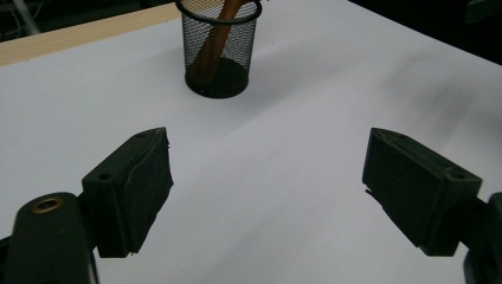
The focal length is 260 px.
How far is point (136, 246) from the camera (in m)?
0.074
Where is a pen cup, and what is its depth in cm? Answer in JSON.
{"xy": [218, 20], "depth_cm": 24.3}
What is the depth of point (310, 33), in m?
0.453
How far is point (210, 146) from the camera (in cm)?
26.9
